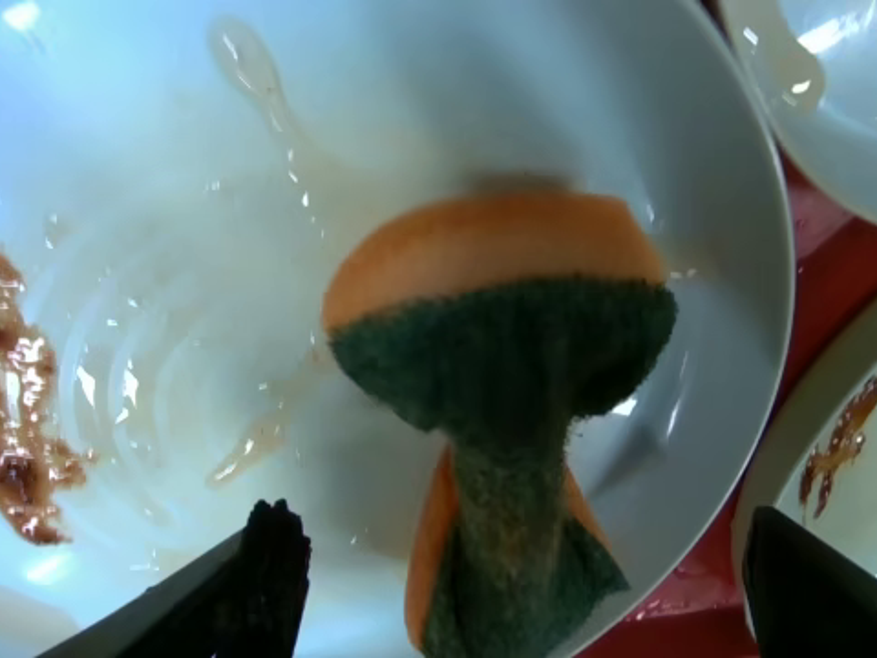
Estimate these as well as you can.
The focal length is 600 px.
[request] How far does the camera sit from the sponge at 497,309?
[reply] 3.2 in
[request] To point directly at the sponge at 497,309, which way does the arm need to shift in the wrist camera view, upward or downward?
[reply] up
